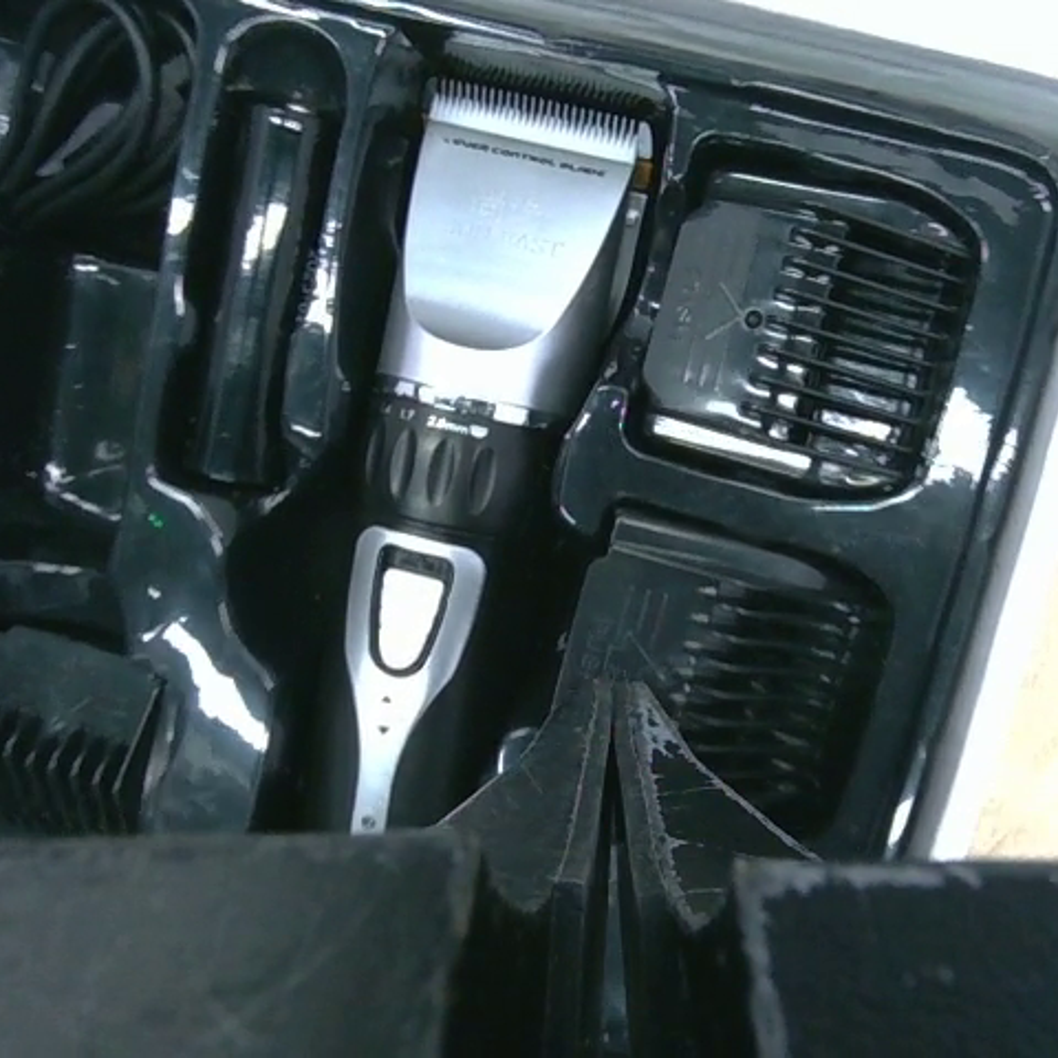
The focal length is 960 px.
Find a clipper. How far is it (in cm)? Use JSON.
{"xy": [527, 199], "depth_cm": 17.0}
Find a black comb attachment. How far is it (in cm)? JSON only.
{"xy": [54, 715], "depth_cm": 18.4}
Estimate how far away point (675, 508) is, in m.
0.170
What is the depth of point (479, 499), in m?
0.172
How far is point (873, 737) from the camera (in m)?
0.169
